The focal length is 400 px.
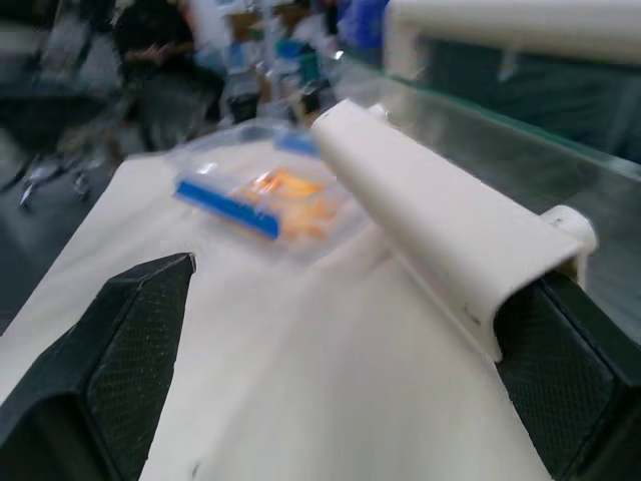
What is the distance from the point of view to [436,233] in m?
0.097

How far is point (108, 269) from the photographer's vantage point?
0.367 metres

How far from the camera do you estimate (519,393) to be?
0.249 ft

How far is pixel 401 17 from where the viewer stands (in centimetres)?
23.8

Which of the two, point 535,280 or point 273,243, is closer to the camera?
point 535,280

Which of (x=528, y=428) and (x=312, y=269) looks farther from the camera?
(x=312, y=269)

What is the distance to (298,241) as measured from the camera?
1.156 feet

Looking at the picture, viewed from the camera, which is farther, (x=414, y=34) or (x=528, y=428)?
(x=414, y=34)

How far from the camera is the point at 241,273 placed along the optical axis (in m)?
0.355

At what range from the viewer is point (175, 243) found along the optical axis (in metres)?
0.386

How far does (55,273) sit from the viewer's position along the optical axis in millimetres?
374

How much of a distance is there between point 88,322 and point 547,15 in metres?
0.183

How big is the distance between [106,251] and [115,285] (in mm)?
363

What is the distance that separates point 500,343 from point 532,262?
17 millimetres

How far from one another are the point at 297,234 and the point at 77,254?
0.227 m

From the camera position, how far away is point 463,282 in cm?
8.3

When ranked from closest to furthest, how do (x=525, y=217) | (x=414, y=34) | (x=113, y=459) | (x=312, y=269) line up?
(x=113, y=459), (x=525, y=217), (x=414, y=34), (x=312, y=269)

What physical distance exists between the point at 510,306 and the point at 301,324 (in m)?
0.228

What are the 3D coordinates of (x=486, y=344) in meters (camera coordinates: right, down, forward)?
(0.036, 0.022, 0.083)

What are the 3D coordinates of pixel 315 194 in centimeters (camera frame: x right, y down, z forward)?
(0.1, -4.6, 40.9)

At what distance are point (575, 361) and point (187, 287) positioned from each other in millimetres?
81

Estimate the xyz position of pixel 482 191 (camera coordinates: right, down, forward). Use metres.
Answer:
(0.042, -0.012, 0.100)

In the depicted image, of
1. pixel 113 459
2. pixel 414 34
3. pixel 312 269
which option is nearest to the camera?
pixel 113 459
